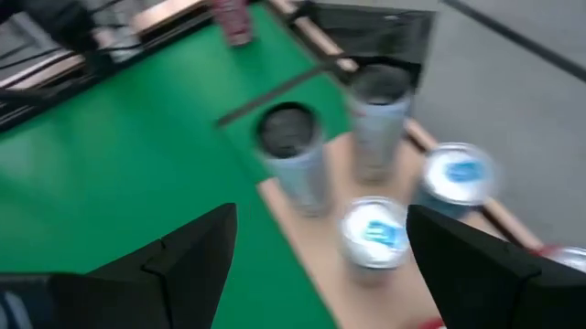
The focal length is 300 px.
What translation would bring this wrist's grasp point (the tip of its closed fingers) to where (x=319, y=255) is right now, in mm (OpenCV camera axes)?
(17, 85, 238)

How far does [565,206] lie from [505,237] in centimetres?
120.2

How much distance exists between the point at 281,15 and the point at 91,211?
52.8 cm

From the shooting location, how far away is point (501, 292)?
64 millimetres

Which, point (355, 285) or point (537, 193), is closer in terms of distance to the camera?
point (355, 285)

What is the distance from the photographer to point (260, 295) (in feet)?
1.246

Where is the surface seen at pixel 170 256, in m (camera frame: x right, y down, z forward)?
(-0.028, 0.020, 0.066)

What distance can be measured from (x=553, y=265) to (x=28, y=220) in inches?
26.31

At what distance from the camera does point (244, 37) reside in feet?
1.973

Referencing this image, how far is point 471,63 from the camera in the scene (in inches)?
64.44

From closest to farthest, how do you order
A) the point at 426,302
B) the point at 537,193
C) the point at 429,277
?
1. the point at 429,277
2. the point at 426,302
3. the point at 537,193

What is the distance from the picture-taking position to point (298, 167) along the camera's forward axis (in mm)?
236

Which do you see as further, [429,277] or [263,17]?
[263,17]

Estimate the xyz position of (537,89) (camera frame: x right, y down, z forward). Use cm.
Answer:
(121.1, -38.6, 147.4)

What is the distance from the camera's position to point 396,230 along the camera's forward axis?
0.689ft

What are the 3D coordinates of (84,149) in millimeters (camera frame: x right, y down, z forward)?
(-398, -32, 559)

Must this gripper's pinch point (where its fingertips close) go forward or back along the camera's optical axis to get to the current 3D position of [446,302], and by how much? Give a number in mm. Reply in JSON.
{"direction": "back", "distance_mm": 25}

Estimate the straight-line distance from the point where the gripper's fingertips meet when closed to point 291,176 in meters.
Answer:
0.139

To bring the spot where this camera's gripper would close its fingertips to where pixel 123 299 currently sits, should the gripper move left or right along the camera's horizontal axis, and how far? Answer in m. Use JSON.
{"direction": "left", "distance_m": 0.038}

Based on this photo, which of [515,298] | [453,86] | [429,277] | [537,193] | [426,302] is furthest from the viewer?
[453,86]

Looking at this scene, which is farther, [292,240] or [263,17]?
[263,17]

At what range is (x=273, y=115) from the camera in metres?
0.250

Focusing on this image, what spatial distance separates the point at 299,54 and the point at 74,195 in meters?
0.482

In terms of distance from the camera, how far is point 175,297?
6.3cm

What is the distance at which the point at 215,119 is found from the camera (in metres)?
0.544

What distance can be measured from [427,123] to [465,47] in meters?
0.607

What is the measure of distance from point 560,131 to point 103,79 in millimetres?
1768
